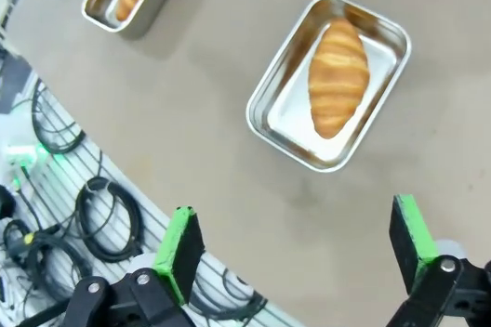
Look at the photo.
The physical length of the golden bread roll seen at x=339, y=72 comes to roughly 12.5 centimetres.
